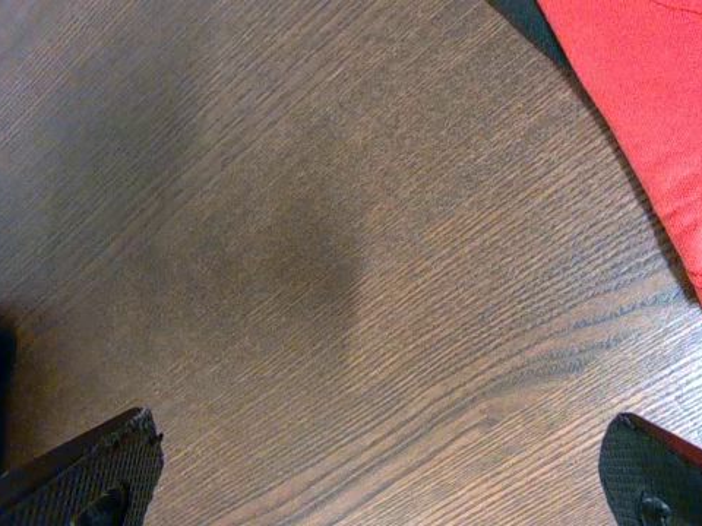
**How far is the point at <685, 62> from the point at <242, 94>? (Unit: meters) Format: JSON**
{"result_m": 0.197}

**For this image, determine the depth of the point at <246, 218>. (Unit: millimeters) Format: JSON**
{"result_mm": 242}

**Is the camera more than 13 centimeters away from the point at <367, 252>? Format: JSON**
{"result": true}

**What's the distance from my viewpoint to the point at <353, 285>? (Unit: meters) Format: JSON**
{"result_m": 0.224}

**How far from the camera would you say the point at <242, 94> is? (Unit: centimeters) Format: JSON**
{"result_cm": 24.4}

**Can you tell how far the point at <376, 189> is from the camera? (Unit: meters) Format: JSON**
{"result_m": 0.221}

